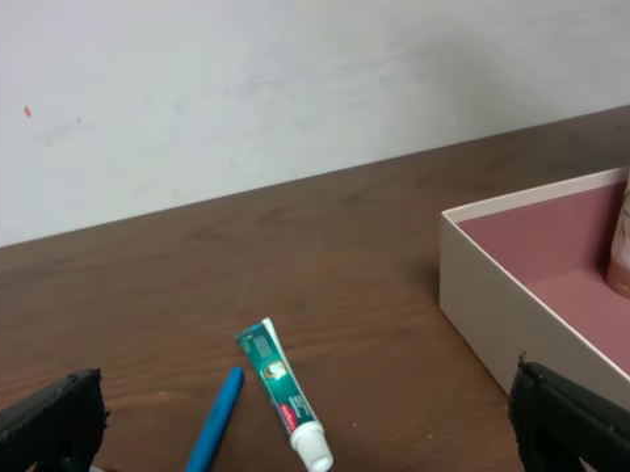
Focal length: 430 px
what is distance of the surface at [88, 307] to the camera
42.6 centimetres.
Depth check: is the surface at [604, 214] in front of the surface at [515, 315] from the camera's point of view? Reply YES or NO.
NO.
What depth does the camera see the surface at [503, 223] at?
32.9 centimetres.
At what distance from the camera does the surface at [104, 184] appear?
56.8 centimetres.
